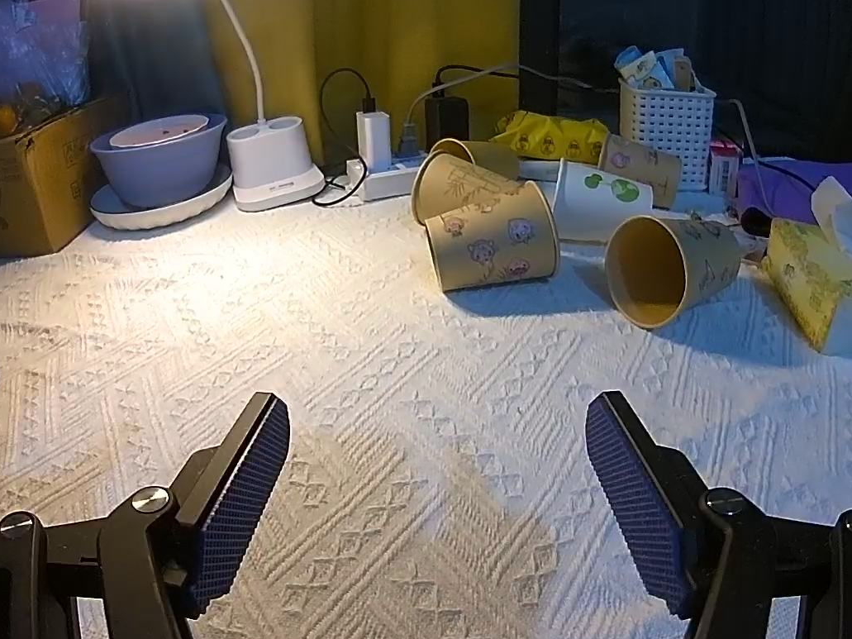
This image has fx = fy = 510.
If the camera image is displayed rotated a half-turn, which side, left or right, would the brown paper cup @ (497, 241) be on relative to the lamp @ (268, 152)?
(1) right (2) left
2
If image x increased to the left instead, would the x of the brown paper cup @ (497, 241) minus the x of the lamp @ (268, 152) be positive or negative?
(1) positive (2) negative
2
With view-space z negative in front of the camera, would the brown paper cup @ (497, 241) or the lamp @ (268, 152) have a z of greater magnitude? Pick the lamp @ (268, 152) or the brown paper cup @ (497, 241).
(1) the brown paper cup (2) the lamp
2
Which fits the blank to make this false, farther from or closer to: 'the lamp @ (268, 152) is ___ the camera than the brown paper cup @ (497, 241)'?
(1) farther from (2) closer to
2
